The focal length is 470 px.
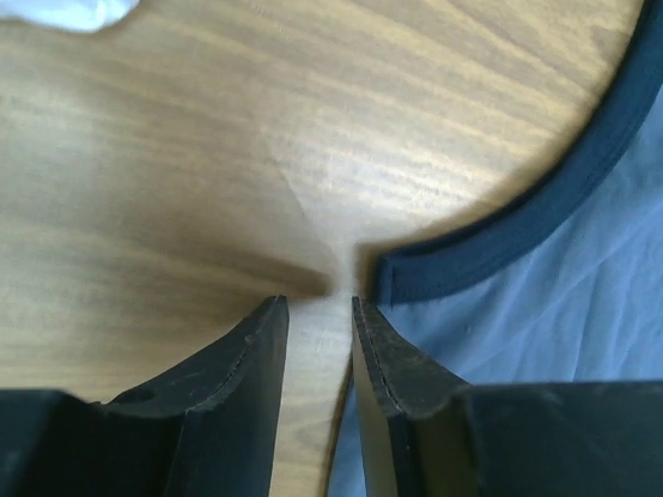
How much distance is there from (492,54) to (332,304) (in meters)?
0.099

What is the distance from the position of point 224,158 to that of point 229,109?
1.4 cm

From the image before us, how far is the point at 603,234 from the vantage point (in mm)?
189

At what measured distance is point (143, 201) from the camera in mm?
132

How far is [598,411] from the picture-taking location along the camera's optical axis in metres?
0.032

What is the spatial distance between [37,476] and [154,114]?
0.111 m

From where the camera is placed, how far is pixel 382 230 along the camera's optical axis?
159 mm

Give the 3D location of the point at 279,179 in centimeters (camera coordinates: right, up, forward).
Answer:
(-1.6, 2.1, 14.2)

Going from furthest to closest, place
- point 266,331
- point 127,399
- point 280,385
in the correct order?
point 280,385
point 266,331
point 127,399

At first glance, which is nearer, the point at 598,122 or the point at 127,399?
the point at 127,399

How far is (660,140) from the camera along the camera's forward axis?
183 mm

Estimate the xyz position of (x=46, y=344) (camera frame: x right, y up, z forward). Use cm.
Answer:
(-8.2, -2.7, 13.3)

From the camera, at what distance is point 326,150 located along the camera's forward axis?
145 mm

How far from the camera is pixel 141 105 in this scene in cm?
12.5

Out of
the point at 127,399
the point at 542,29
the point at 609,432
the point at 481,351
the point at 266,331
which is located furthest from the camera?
the point at 481,351

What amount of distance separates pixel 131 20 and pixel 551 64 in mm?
135

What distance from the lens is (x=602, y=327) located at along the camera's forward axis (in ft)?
0.678

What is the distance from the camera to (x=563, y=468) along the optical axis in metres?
0.030

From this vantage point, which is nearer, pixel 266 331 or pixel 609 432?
pixel 609 432

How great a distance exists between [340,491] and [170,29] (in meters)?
0.171

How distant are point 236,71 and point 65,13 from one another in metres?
0.042

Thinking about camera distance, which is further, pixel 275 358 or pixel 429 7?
pixel 429 7

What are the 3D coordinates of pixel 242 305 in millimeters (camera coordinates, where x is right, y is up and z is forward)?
(-28, -18, 150)
